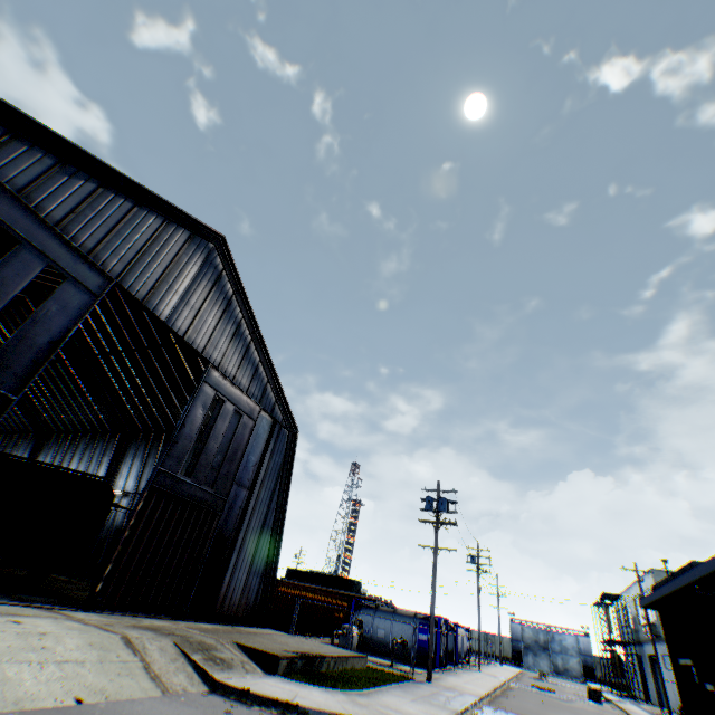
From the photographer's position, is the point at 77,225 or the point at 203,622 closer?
the point at 77,225

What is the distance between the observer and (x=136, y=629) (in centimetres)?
1097

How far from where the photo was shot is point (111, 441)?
3209 cm

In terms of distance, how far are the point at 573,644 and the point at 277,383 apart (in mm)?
66992

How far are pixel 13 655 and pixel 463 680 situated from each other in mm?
22868

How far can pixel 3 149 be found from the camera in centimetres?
1153

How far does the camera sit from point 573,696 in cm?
2816

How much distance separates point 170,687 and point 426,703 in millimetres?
8884

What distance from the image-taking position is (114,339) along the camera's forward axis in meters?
26.5

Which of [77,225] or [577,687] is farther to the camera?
[577,687]

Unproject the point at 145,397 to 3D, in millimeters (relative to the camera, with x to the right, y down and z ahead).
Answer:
(-16951, 3176, 28625)

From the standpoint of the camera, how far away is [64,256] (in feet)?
41.6

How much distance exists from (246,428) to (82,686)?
13.3 meters

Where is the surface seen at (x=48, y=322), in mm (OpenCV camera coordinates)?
(-10443, -1190, 12086)

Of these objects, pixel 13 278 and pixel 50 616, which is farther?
pixel 13 278

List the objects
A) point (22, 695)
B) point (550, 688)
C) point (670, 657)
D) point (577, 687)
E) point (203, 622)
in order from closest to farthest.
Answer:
point (22, 695)
point (203, 622)
point (670, 657)
point (550, 688)
point (577, 687)

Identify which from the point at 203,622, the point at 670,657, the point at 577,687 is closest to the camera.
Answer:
the point at 203,622

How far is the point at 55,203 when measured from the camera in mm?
12719

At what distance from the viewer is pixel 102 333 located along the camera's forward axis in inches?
1059

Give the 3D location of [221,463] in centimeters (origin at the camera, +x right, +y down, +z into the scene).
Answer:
(-701, 545, 1847)

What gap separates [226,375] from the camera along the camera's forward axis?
62.6 feet

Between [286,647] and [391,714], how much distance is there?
587 centimetres

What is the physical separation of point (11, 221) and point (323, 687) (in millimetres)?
17896
